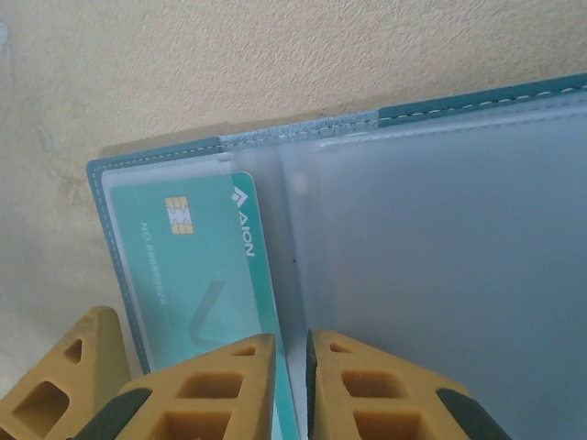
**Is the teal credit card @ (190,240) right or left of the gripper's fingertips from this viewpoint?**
left

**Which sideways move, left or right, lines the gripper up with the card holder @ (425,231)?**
right

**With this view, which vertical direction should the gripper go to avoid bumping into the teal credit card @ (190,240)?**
down

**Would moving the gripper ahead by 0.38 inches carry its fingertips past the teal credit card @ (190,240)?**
no

